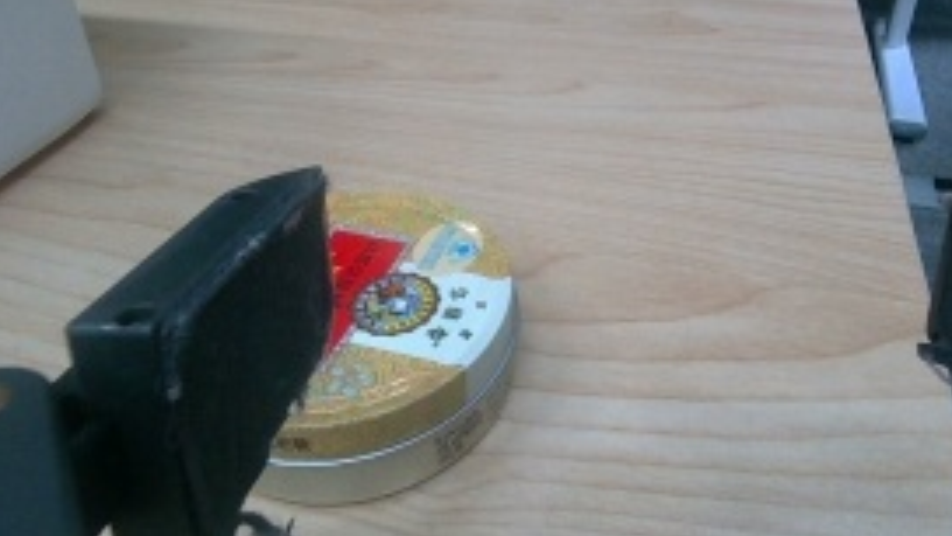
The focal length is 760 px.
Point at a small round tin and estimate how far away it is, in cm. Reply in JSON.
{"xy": [411, 380], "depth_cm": 13.9}
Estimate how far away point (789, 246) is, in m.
0.21
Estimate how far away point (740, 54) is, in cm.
30.7
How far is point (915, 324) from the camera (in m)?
0.18
